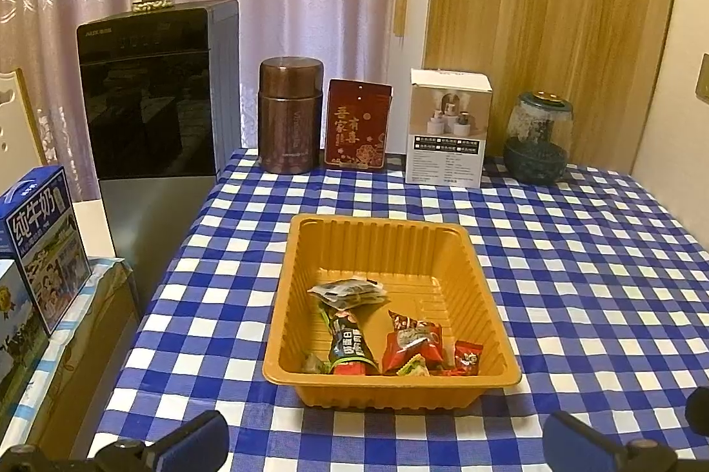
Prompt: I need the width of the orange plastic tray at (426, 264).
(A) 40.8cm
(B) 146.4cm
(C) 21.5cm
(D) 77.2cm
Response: (C)

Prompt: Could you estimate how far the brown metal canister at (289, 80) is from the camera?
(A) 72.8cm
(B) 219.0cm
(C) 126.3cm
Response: (A)

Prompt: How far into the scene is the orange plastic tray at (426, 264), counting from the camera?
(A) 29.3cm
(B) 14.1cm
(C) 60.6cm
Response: (C)

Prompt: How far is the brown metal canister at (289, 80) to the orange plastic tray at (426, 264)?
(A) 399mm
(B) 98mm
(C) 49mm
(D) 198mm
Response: (A)

